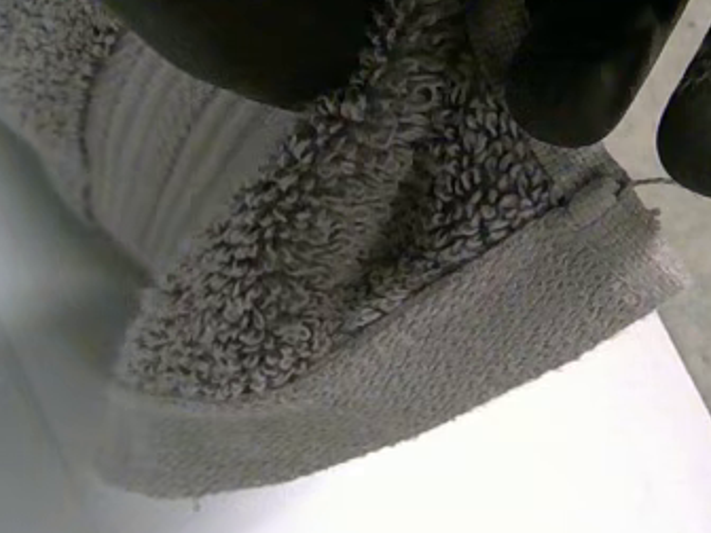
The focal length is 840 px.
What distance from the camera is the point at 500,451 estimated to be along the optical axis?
0.454 meters

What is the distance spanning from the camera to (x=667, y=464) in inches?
23.69

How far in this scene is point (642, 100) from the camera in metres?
0.671

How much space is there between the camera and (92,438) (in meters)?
0.293

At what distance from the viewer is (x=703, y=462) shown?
0.651m

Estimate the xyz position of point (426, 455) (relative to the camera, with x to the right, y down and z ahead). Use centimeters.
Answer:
(3.5, 9.1, 40.9)

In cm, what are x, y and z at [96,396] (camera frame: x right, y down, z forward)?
(-8.7, 4.4, 30.0)

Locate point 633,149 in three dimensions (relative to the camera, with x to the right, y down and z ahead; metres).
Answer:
(0.237, -0.100, 0.686)

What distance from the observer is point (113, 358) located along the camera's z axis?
1.017 ft

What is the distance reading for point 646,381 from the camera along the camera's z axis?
0.633 meters

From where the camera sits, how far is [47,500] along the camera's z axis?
27.5cm

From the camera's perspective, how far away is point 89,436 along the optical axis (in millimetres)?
293
